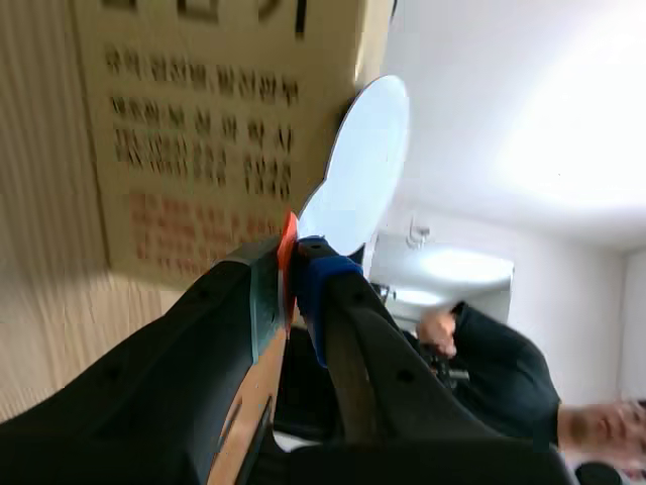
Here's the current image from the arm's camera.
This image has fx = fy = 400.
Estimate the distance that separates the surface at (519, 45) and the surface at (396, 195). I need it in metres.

My estimate is 1.32 metres.

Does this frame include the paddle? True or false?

True.

